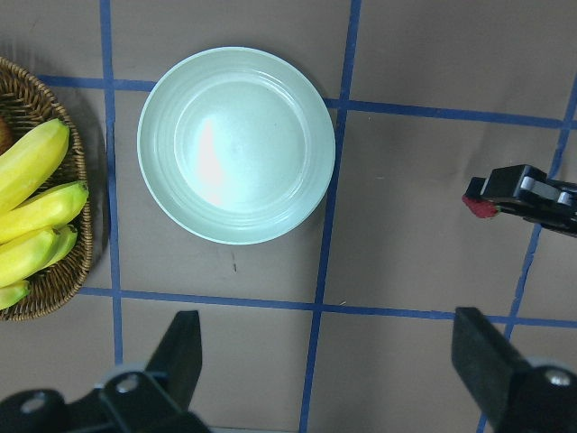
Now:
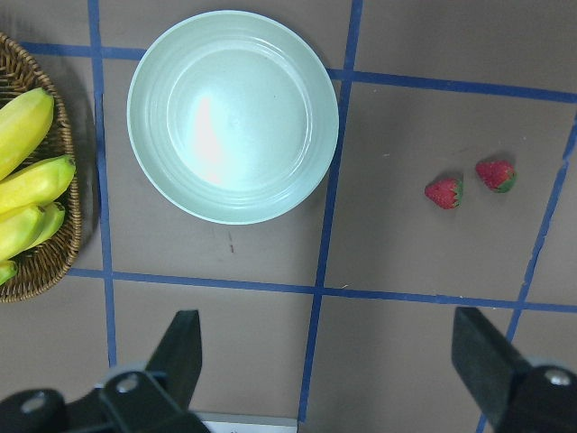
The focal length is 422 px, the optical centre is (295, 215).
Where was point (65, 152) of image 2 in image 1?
[78, 177]
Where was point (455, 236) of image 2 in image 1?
[448, 254]
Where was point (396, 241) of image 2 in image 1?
[391, 259]
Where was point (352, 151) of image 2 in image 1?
[349, 174]
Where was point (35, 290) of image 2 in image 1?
[47, 308]
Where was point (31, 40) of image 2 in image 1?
[47, 73]
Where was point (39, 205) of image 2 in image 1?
[53, 227]
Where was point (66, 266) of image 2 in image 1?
[77, 285]
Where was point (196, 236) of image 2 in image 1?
[200, 256]
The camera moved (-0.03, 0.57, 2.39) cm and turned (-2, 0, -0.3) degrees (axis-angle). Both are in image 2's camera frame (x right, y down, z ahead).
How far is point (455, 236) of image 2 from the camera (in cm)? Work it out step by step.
In image 1: (448, 254)
Lens distortion: small
Without the rotation = (448, 254) rotated by (2, 0, 0.3) degrees = (447, 240)
Parallax in x = 447 - 455 = -8 px, too small to triangulate
Estimated depth ≈ 46.7 cm
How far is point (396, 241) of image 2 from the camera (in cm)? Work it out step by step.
In image 1: (391, 259)
Lens distortion: small
Without the rotation = (391, 259) rotated by (2, 0, 0.3) degrees = (391, 245)
Parallax in x = 391 - 396 = -5 px, too small to triangulate
Estimated depth ≈ 46.7 cm
